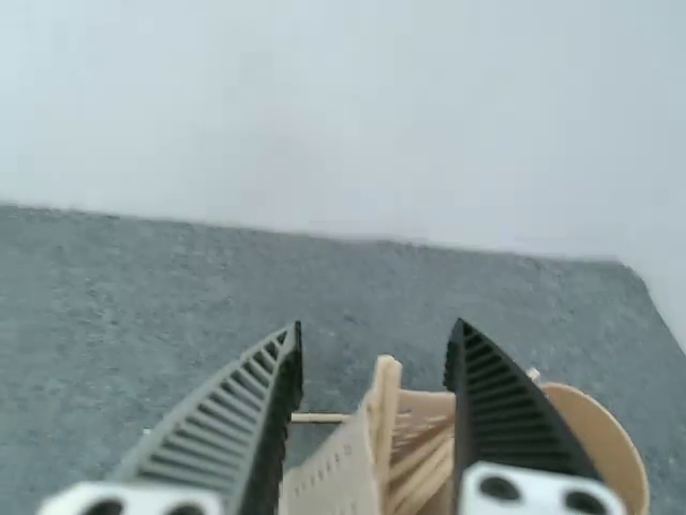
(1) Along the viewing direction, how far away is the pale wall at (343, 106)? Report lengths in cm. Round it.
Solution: 40
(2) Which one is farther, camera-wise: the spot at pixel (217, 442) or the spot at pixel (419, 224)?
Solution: spot at pixel (419, 224)
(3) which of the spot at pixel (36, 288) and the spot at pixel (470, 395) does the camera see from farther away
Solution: spot at pixel (36, 288)
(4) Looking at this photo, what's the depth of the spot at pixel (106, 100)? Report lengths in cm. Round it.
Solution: 36
